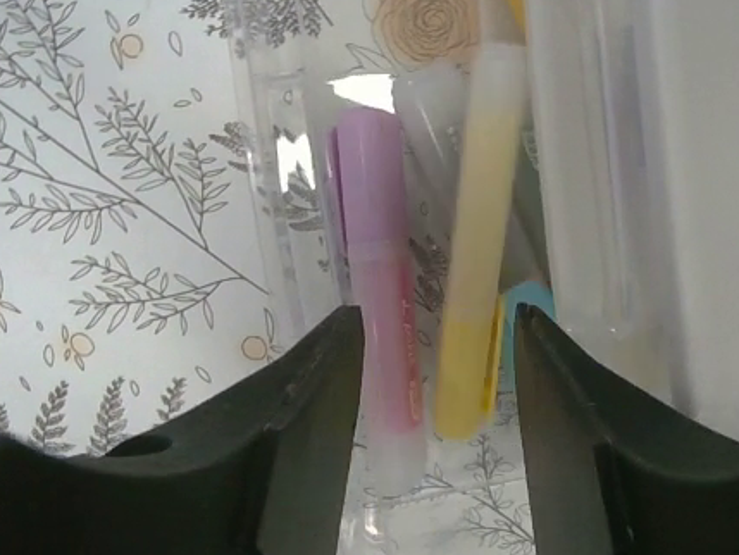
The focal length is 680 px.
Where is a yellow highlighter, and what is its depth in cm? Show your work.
Location: (455, 423)
Endpoints: (453, 238), (503, 244)
Apparent span = √((503 − 453)² + (244 − 238)²) = 50 px
True span ≈ 1.5 cm
Distance from the camera = focal length × true span ÷ apparent span = 680 × 1.5 ÷ 50 = 20.4 cm
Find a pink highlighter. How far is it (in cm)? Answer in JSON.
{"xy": [367, 131], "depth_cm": 20.4}
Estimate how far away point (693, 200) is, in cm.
9.9
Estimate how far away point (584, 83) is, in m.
0.163
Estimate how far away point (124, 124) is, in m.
0.221
